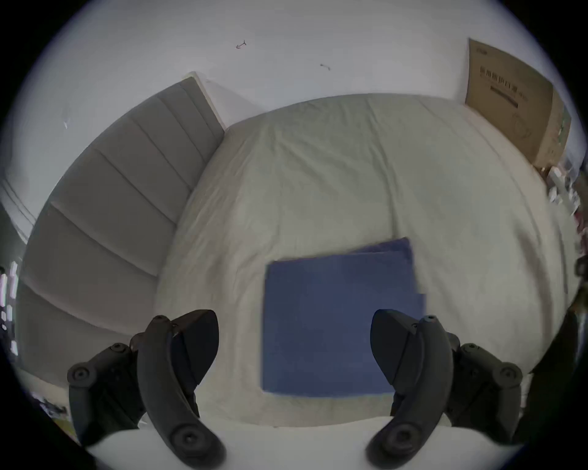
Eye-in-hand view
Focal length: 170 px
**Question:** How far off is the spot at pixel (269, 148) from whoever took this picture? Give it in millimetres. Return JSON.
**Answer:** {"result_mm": 523}

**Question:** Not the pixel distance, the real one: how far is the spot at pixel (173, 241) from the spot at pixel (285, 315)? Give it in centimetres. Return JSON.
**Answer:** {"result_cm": 38.4}

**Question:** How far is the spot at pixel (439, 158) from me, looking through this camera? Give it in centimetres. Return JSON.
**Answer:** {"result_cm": 33.6}

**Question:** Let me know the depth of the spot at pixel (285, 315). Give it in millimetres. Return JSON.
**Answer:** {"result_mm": 244}

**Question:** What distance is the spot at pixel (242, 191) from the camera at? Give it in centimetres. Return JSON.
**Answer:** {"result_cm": 43.5}

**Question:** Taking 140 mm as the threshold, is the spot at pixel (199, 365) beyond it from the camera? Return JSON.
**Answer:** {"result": false}

